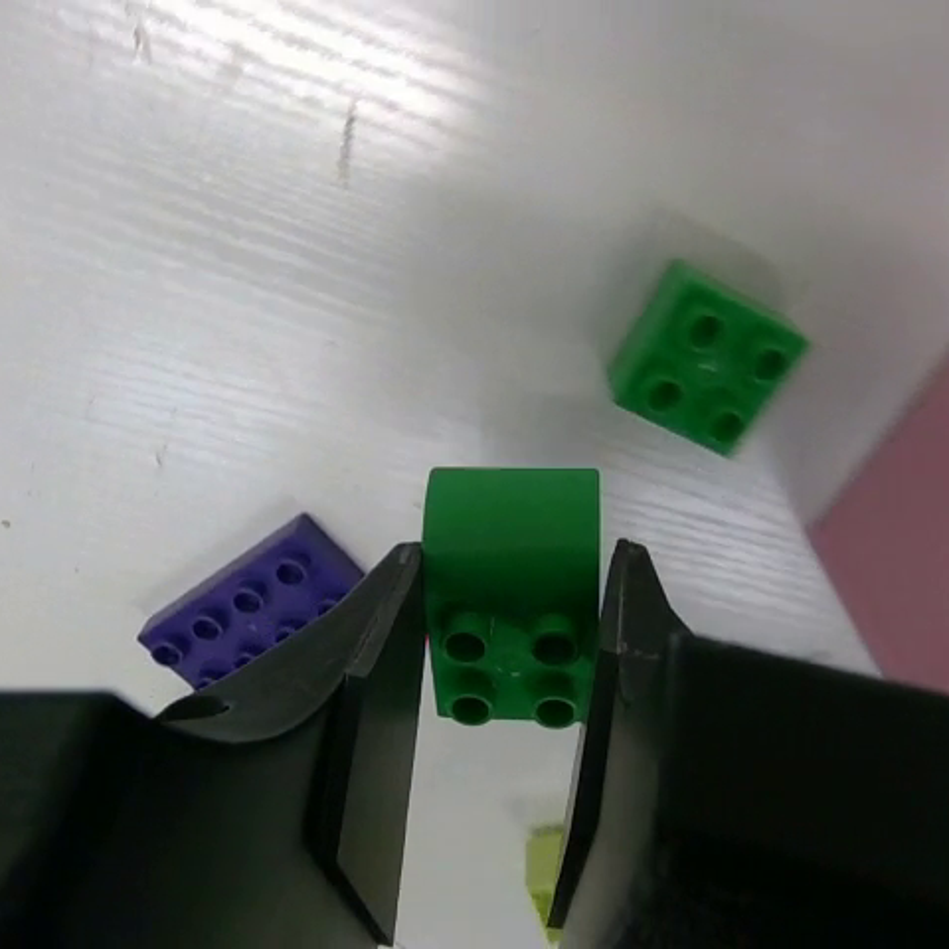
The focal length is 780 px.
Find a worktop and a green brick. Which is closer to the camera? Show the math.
Worktop: at (167, 238), depth: about 17.4 cm
Green brick: at (511, 544), depth: about 13.3 cm
Depths: 13.3 < 17.4
Answer: green brick
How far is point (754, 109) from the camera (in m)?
0.159
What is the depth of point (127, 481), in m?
0.204
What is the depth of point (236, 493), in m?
0.205
